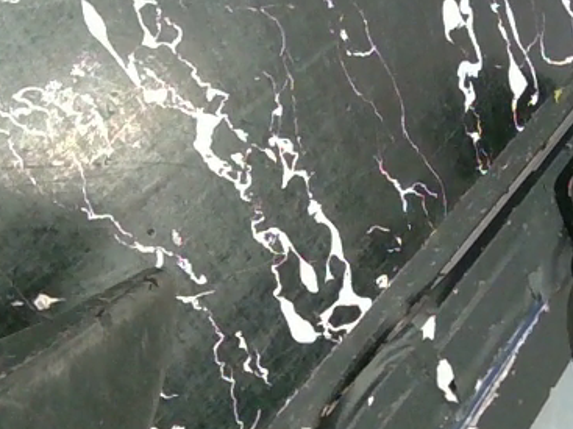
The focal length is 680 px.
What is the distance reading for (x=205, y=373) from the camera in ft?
0.80

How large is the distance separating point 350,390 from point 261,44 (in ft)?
0.50

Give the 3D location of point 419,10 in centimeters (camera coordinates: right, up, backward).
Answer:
(5.9, 9.0, -29.2)

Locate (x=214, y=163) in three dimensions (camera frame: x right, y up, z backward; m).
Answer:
(-0.024, 0.018, -0.237)

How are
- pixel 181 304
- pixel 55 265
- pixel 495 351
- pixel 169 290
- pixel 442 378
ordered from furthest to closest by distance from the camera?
pixel 495 351
pixel 442 378
pixel 181 304
pixel 55 265
pixel 169 290

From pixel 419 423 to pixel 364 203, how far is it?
0.390ft

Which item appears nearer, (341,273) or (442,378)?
(341,273)

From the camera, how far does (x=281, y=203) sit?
25.6 centimetres

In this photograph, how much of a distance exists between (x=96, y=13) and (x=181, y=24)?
0.03m

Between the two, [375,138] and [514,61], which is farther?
[514,61]

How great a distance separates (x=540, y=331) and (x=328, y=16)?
0.755 feet

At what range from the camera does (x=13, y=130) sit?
19.7 centimetres

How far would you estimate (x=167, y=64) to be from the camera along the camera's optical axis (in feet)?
0.73

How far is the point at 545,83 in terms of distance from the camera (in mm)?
361

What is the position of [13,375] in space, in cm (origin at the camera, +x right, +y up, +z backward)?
(-3.5, -2.1, -9.3)

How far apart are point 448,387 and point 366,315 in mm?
78

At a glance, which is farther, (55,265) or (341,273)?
(341,273)

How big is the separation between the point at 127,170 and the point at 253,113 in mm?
51

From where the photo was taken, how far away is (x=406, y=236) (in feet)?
0.99

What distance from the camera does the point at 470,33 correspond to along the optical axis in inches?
12.43

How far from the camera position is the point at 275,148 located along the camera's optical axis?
25.2cm

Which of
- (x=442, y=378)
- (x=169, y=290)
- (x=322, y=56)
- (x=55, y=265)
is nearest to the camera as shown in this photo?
(x=169, y=290)

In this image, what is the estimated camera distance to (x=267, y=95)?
0.813 feet
